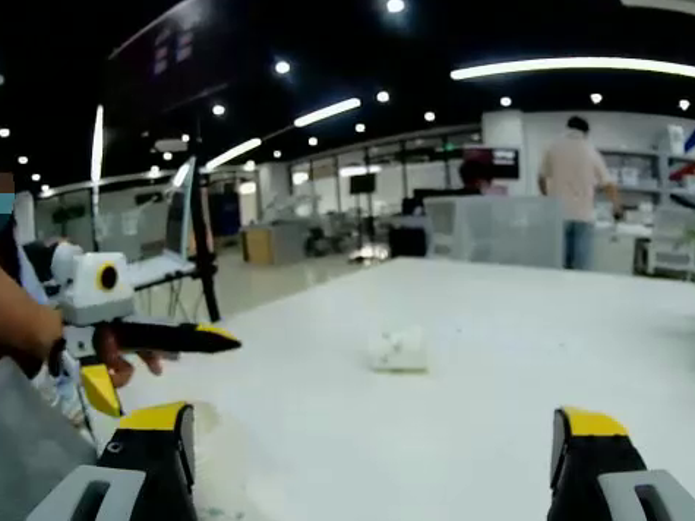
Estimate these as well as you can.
between pixel x=328, y=287 and pixel x=555, y=75 which is further from camera
Reply in plain English. Answer: I'd go with pixel x=555, y=75.
Which one is more in the foreground, pixel x=558, y=202 or pixel x=291, y=92? Reply in plain English. Answer: Pixel x=558, y=202 is closer.
Which one is more in the foreground, pixel x=321, y=343 or pixel x=414, y=514? Reply in plain English. Answer: Pixel x=414, y=514 is closest.
